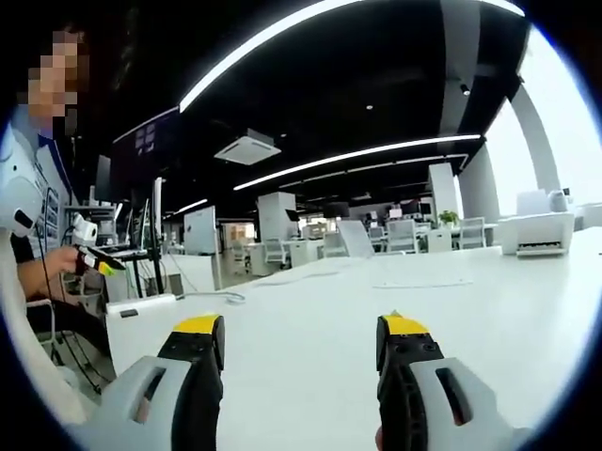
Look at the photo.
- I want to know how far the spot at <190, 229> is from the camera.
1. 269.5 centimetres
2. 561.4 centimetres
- 1.
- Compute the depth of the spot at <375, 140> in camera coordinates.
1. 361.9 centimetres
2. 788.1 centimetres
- 1.
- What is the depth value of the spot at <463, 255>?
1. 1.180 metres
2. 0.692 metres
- 2.
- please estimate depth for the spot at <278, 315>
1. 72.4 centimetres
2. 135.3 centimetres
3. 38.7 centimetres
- 3.
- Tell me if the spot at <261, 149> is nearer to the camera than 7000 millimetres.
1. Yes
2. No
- 1.
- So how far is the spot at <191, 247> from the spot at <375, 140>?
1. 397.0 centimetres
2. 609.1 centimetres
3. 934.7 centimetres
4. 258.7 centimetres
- 1.
